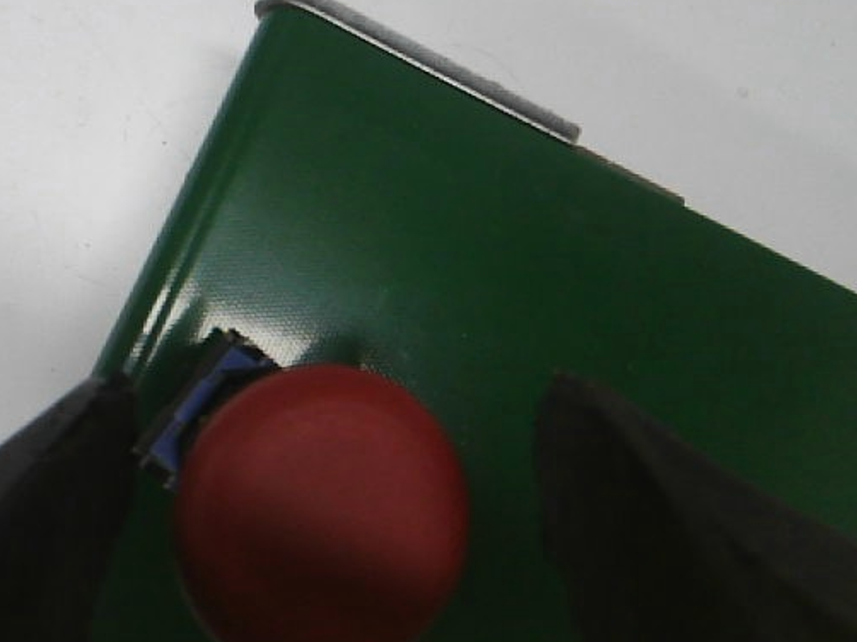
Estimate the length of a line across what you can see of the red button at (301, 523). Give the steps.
Actual size ≈ 4.2 cm
Edge pixels: (176, 523), (466, 523)
Size in pixels = 466 - 176 = 290 px
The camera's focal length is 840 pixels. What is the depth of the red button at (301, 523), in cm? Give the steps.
Distance = focal length * actual size / size in pixels = 840 * 4.2 / 290 = 12.2 cm
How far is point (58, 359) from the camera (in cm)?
23.9
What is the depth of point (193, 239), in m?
0.184
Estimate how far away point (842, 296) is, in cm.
21.8
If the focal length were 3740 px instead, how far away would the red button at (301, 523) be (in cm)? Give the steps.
Distance = focal length * actual size / size in pixels = 3740 * 4.2 / 290 = 54.2 cm
